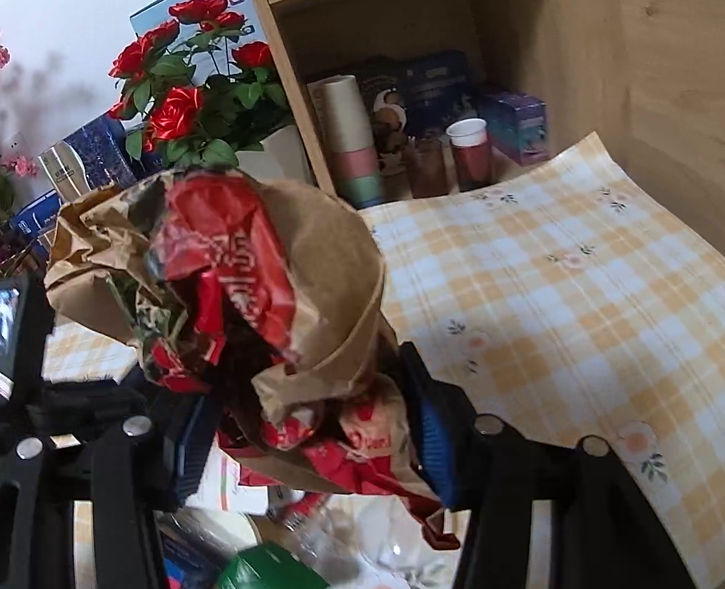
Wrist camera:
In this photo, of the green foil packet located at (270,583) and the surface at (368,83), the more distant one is the surface at (368,83).
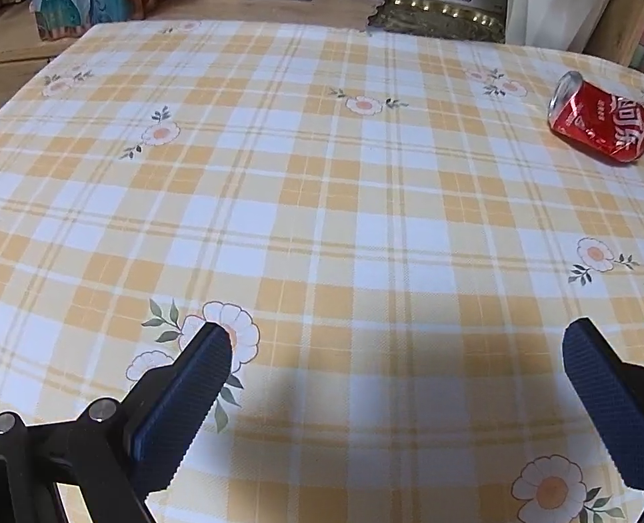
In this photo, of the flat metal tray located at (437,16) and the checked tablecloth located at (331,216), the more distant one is the flat metal tray.
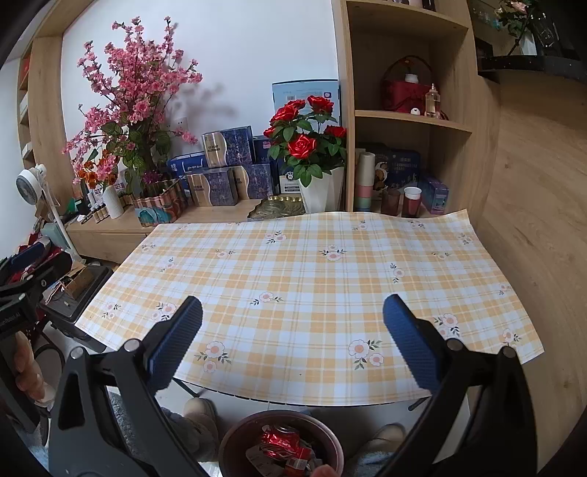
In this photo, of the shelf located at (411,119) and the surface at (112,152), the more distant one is the surface at (112,152).
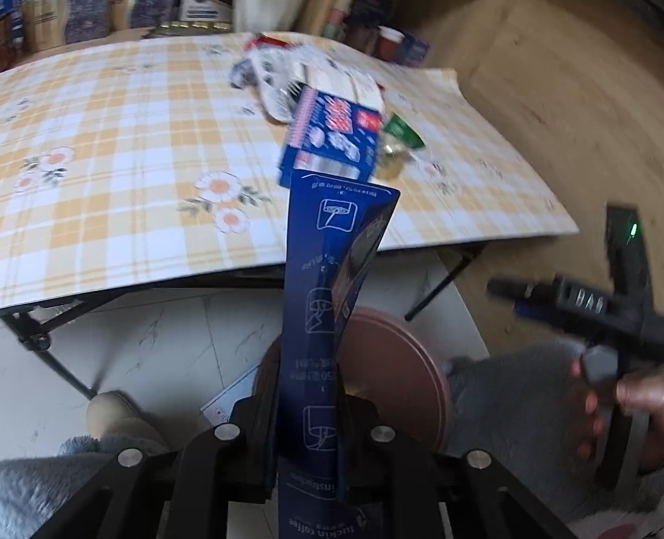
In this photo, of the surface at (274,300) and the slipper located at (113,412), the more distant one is the surface at (274,300).
